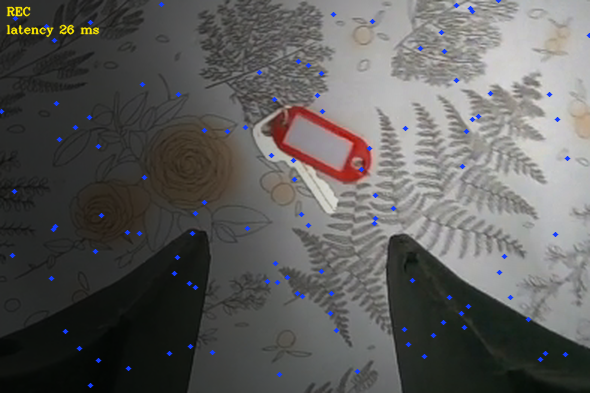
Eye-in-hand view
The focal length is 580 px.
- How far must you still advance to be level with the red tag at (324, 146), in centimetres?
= 9.9
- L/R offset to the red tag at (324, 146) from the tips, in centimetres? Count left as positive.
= -1.3
